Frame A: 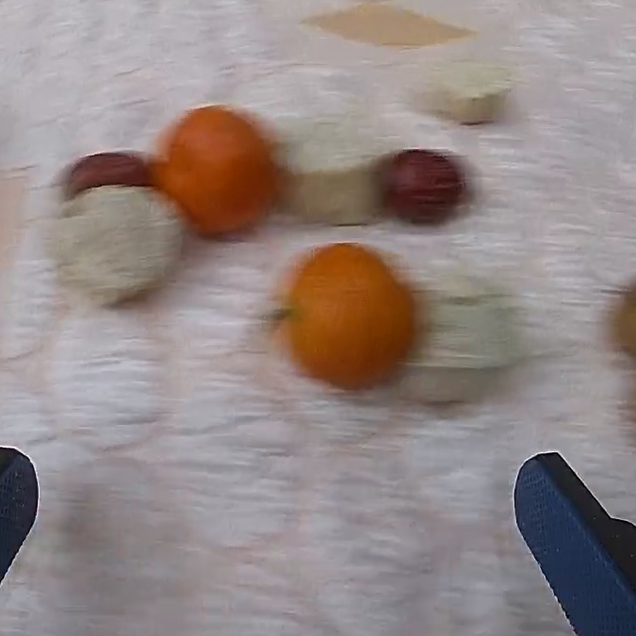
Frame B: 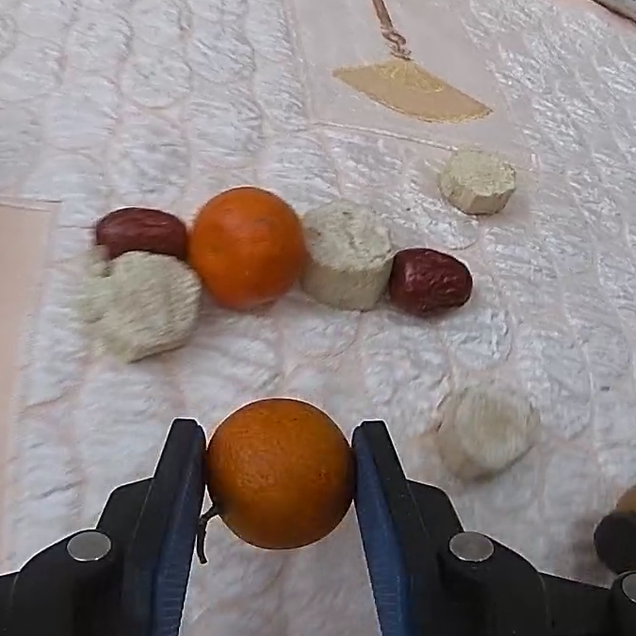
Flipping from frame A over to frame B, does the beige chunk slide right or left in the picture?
right
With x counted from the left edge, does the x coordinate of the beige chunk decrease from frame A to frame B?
no
